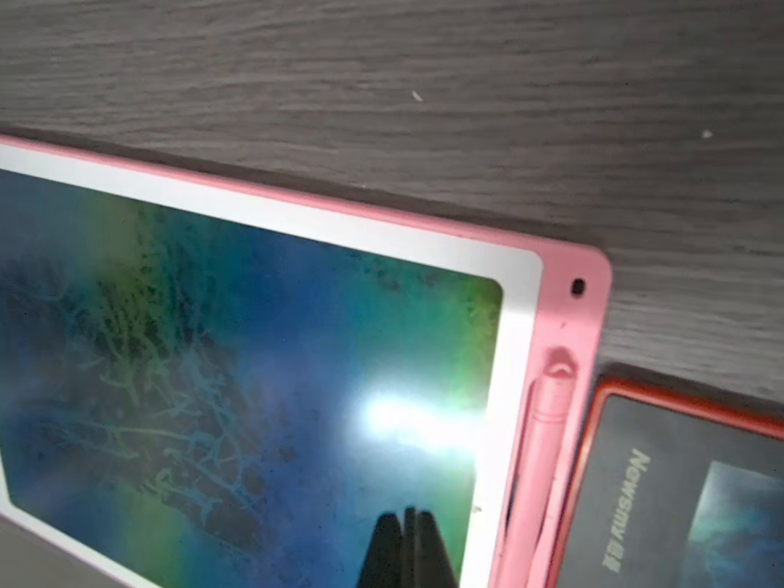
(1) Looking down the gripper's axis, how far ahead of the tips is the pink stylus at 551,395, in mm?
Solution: That'd be 37 mm.
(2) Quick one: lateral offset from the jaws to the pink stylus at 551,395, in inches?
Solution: About 1.3 in right, I think.
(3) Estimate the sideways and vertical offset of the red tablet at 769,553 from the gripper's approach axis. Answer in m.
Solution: Shift 0.084 m right and 0.026 m down.
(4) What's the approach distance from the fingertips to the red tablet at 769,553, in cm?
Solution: It's 1.4 cm.
